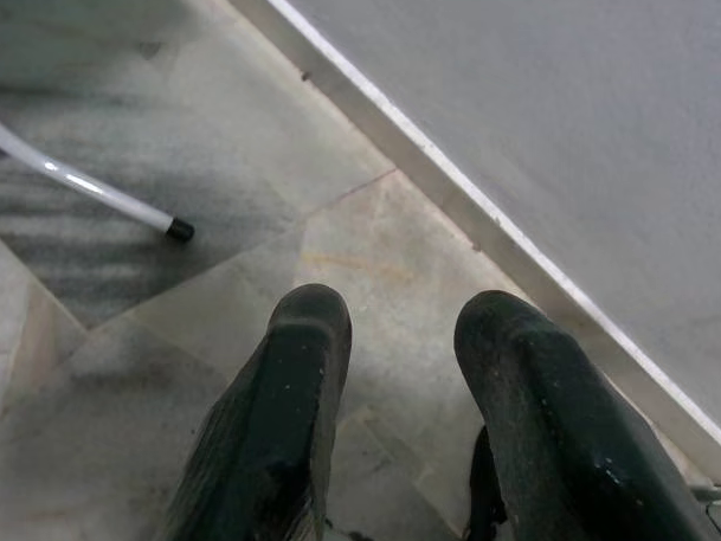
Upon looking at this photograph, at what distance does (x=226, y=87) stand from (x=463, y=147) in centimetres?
38.8

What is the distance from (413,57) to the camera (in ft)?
1.917

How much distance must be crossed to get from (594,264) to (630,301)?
0.210ft

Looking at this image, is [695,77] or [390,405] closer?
[695,77]

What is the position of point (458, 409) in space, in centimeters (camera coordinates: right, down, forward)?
(14.0, 19.7, 67.8)

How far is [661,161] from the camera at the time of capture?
43.8 cm

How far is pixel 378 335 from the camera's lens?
68.7cm

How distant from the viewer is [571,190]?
544 mm

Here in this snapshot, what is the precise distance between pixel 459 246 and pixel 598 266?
0.680 feet

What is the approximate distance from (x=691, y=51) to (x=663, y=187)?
0.138 m

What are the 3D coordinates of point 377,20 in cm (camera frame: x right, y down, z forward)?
(2.1, -30.7, 58.8)

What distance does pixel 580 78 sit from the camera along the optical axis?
43.9 cm

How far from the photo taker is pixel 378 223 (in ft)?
2.398

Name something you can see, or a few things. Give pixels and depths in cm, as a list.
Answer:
- white skirting strip (462, 186): 67.7 cm
- floor (379, 257): 71.7 cm

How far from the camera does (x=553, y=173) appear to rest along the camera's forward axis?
0.547 meters

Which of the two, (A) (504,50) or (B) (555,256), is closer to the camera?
(A) (504,50)

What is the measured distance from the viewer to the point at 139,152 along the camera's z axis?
71.3cm

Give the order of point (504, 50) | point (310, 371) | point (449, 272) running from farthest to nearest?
point (449, 272) → point (504, 50) → point (310, 371)
